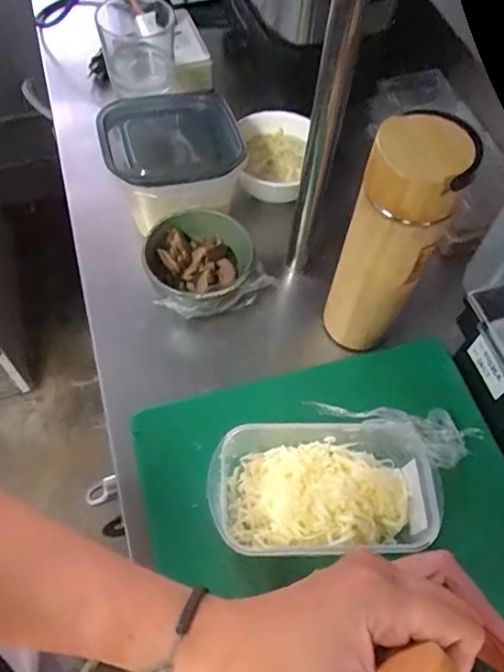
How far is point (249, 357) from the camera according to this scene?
566mm

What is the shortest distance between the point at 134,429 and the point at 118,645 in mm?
230

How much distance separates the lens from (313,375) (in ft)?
1.569

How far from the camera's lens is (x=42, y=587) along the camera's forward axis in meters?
0.237

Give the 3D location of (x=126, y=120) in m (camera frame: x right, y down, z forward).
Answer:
(-0.133, -0.228, 0.556)

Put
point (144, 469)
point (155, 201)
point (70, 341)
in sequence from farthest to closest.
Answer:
point (70, 341)
point (155, 201)
point (144, 469)

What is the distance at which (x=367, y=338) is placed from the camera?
0.503m

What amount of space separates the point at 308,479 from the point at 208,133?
37.0cm

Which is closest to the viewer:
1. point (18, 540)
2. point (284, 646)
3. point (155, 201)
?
point (284, 646)

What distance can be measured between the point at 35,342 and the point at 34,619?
1.516 meters

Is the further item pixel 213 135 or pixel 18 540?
pixel 213 135

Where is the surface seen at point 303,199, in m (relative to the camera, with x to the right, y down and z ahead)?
(0.049, -0.129, 0.496)

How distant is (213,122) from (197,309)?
0.683 feet

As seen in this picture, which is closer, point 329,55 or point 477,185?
point 329,55

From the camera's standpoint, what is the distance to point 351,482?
0.384 m

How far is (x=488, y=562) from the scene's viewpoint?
16.05 inches

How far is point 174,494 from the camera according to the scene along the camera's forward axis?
0.446 meters

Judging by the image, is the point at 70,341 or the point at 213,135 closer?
the point at 213,135

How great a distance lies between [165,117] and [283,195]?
0.497 ft

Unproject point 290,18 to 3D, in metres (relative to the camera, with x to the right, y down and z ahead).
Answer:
(0.044, -0.367, 0.608)

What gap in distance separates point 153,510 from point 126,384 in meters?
0.140

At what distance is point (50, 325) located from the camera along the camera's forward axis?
162.0cm

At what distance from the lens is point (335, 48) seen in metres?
0.368
